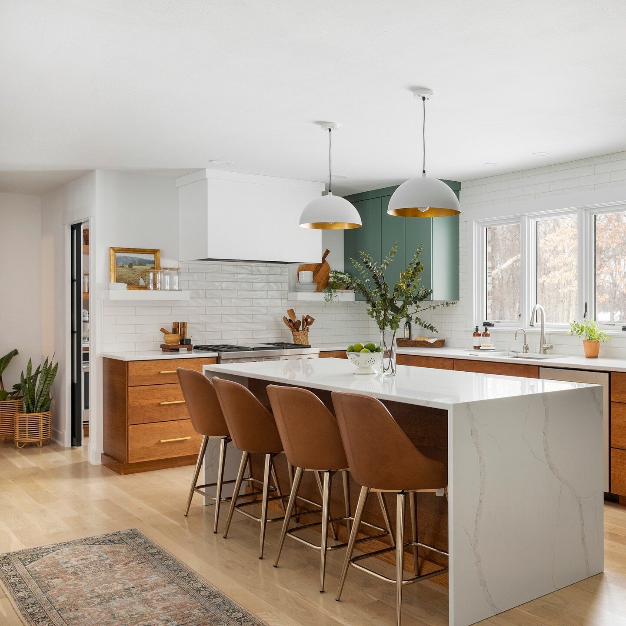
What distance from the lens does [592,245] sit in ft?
17.3

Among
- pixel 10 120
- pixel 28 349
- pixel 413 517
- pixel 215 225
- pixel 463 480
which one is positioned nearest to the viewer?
pixel 463 480

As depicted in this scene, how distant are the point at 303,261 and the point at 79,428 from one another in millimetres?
2725

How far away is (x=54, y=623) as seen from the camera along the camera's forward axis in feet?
8.86

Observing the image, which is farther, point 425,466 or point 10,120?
point 10,120

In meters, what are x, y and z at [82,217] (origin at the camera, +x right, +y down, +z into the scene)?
(-2.07, -0.86, 5.81)

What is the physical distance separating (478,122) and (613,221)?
174 cm

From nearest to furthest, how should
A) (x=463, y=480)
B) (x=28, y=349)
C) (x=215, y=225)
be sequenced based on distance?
(x=463, y=480), (x=215, y=225), (x=28, y=349)

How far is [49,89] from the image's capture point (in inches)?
137

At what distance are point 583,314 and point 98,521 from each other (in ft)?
13.0

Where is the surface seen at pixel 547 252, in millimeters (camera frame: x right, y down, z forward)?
(2052, -532, 5664)

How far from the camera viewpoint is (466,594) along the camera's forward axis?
8.61ft

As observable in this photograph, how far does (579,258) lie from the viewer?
5309mm

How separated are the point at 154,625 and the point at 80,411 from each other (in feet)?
13.0

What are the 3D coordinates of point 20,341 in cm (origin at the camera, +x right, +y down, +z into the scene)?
(-311, 31, 686)

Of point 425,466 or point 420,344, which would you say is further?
point 420,344

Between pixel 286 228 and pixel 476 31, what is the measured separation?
3432 millimetres

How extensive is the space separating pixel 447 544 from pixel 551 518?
49 cm

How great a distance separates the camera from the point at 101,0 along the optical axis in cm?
249

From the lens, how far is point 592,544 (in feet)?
10.3

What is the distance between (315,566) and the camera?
10.8 ft

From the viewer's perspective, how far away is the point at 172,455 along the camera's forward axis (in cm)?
536

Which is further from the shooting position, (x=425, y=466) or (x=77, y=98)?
(x=77, y=98)
